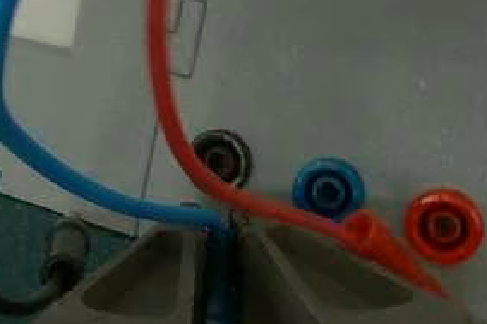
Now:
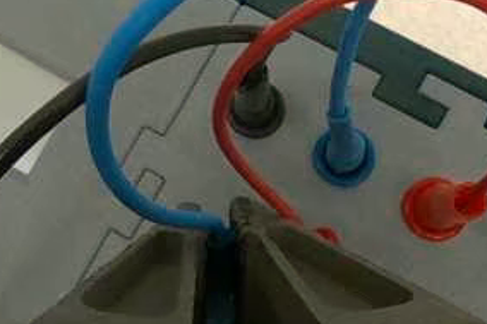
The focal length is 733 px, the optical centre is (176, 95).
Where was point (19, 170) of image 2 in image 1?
[58, 45]
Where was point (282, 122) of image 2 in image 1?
out of view
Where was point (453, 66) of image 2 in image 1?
out of view
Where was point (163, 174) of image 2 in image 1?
out of view
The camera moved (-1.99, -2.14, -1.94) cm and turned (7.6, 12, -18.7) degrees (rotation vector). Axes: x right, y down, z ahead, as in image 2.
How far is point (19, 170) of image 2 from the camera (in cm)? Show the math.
Same point in image 1: (58, 45)
Lens distortion: small
Without the rotation = (58, 45) rotated by (-7.6, -12, 18.7) degrees = (-96, 78)
Parallax in x = -96 − 19 = -115 px
Pixels from centre = -96 − 176 = -272 px
Depth = (focal length × move right − pixels from centre × move ahead) ÷ parallax = (733 × (-1.99) − (-272) × (-1.94)) ÷ (-115) = (-1458.67 − 527.68) ÷ (-115) = -1986.35 ÷ (-115) = 17.3 cm
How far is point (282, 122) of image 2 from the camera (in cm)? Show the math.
Same point in image 1: out of view, so can't triangulate
Depth ≈ 16.9 cm
